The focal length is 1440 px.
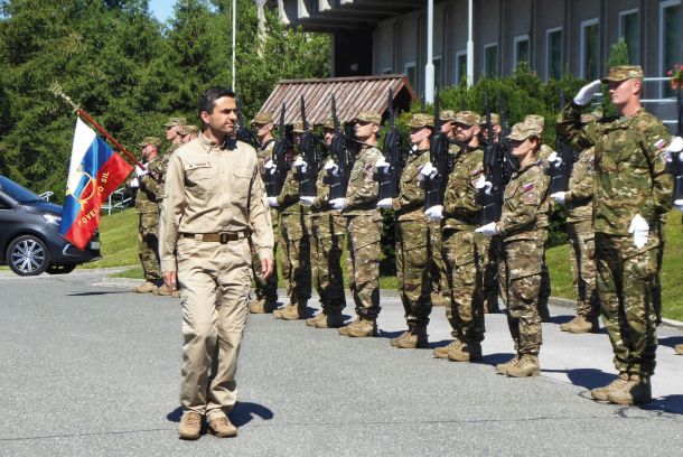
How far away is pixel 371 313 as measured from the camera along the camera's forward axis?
46.2 feet

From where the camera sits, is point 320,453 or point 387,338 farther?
point 387,338

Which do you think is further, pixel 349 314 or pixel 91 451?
pixel 349 314

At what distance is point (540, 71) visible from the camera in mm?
35438

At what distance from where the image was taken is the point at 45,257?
2467 cm

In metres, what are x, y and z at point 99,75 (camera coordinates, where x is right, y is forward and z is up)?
(-10.78, 64.06, 6.80)

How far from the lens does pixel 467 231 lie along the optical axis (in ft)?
39.4

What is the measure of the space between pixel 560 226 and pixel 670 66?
781cm

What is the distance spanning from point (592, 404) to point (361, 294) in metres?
4.47

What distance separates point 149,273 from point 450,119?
8.34 metres

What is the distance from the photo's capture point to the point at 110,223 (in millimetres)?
45250

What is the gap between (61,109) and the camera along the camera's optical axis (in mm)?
60594

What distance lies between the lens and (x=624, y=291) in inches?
386

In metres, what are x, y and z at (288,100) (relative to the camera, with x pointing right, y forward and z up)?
(-1.37, 37.12, 3.30)

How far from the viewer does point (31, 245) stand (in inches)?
969

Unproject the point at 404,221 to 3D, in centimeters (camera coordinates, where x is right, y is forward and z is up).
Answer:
(58, 1321, 7)

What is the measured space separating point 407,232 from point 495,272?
1553 mm

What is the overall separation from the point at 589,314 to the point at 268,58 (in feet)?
118

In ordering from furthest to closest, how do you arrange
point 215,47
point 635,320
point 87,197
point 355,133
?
point 215,47 → point 87,197 → point 355,133 → point 635,320

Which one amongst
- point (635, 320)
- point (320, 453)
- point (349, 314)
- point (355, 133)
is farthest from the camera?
point (349, 314)

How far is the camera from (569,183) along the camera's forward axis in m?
14.9

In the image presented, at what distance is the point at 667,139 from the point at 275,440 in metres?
3.40

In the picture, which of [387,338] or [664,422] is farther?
[387,338]
